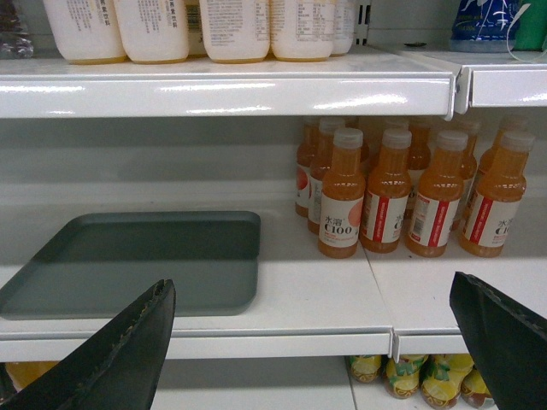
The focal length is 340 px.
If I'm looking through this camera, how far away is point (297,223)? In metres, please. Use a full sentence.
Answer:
The camera is separated from point (297,223) by 0.627m.
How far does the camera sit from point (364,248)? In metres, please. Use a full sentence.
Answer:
From the viewpoint of this photo, point (364,248) is 0.557m away.
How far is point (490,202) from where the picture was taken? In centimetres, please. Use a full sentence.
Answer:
The distance from the camera to point (490,202) is 49.6cm.
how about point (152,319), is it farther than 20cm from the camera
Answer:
No.
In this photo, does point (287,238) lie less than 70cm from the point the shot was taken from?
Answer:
Yes.
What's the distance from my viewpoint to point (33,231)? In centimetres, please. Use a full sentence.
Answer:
The distance between the lens and point (33,231) is 60.5cm.
